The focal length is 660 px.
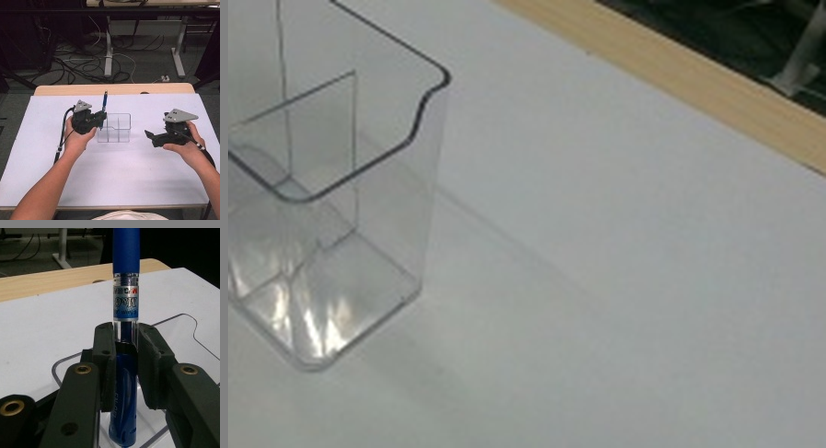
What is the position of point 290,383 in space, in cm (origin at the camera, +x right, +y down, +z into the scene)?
(-8.1, 5.4, 21.9)

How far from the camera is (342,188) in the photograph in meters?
0.171

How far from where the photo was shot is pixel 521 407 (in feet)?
0.757

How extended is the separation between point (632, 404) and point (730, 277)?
0.084 metres

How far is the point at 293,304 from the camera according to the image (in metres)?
0.195

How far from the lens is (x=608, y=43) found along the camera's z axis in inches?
17.91

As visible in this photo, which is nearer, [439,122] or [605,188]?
[439,122]

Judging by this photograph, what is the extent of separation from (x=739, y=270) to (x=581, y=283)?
7.4 cm

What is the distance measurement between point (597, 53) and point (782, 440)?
0.282 m

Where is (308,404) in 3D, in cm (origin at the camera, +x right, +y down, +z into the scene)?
(-7.3, 6.0, 21.5)

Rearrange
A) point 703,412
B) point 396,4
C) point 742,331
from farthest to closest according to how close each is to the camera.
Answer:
1. point 396,4
2. point 742,331
3. point 703,412

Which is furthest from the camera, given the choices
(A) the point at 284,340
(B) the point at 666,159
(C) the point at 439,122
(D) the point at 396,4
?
(D) the point at 396,4

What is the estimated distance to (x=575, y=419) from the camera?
0.232 m

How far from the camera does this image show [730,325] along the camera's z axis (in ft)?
0.901

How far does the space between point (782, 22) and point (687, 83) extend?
5.027ft

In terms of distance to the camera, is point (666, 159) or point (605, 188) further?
point (666, 159)

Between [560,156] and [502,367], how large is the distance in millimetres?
128

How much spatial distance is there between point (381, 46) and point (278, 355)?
0.368ft

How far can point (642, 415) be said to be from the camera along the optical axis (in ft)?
0.781

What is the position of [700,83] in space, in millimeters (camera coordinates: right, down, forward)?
(112, -93, 441)

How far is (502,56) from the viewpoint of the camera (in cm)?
38.5

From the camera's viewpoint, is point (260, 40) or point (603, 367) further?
point (603, 367)

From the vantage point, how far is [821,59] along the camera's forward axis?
66.94 inches
